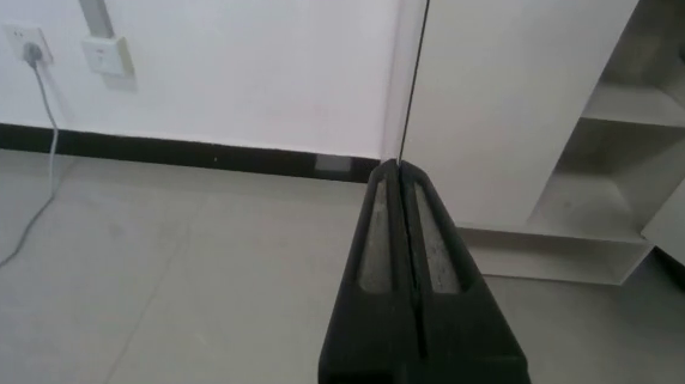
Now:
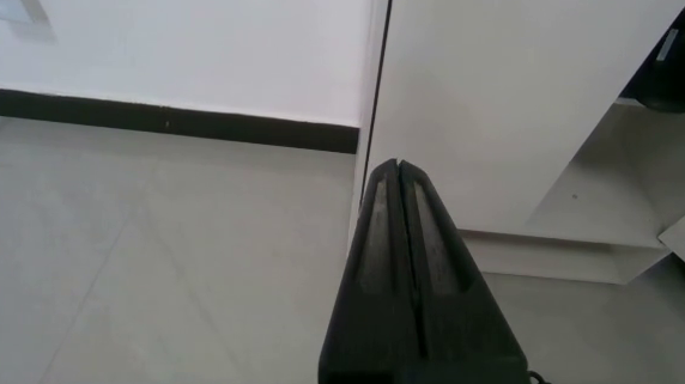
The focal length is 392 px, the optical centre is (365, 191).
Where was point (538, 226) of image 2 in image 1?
[538, 226]
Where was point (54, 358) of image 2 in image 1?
[130, 346]
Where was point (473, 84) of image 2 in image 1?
[482, 101]
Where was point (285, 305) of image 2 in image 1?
[327, 302]
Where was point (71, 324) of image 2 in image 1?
[143, 319]
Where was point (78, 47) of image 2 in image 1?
[153, 95]
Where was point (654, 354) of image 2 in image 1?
[651, 340]
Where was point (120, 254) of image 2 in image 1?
[181, 263]
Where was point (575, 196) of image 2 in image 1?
[566, 203]
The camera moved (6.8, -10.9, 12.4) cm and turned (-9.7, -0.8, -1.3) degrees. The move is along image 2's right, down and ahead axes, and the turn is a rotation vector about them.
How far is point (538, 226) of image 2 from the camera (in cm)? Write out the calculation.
Same point in image 1: (538, 226)
Lens distortion: small
Without the rotation = (538, 226) rotated by (9.7, 0.8, 1.3) degrees = (544, 163)
Shift in y = 163 - 226 = -63 px
Pixels from centre = 163 - 191 = -28 px
Depth = (focal length * move down - pixels from centre * move ahead) / shift = (392 * (-10.9) - (-28) * 12.4) / (-63) = (-4272.8 - (-347.2)) / (-63) = -3925.6 / (-63) = 62.3 cm
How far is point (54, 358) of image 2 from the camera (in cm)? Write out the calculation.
Same point in image 1: (130, 346)
Lens distortion: small
Without the rotation = (130, 346) rotated by (9.7, 0.8, 1.3) degrees = (146, 268)
Shift in x = 146 - 54 = 92 px
Pixels from centre = 146 - 365 = -219 px
Depth = (focal length * move right - pixels from centre * move ahead) / shift = (392 * 6.8 - (-219) * 12.4) / 92 = (2665.6 - (-2715.6)) / 92 = 5381.2 / 92 = 58.5 cm
